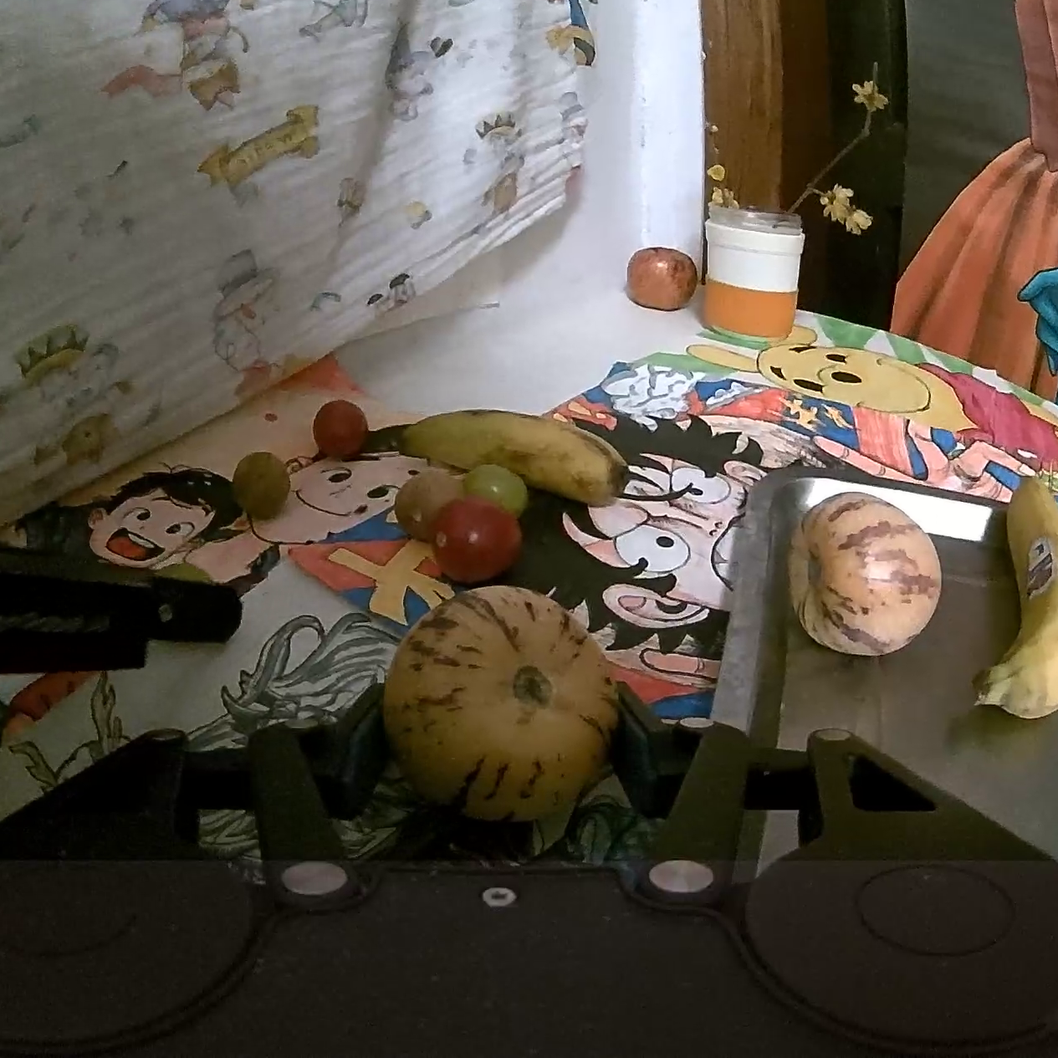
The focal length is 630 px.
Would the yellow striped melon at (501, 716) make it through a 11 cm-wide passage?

yes

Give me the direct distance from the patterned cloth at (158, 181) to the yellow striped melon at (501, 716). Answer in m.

0.276 m

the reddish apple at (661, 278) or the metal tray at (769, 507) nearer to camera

the metal tray

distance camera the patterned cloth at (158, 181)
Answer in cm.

22.0 cm

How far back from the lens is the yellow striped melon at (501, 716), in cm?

11.0 cm

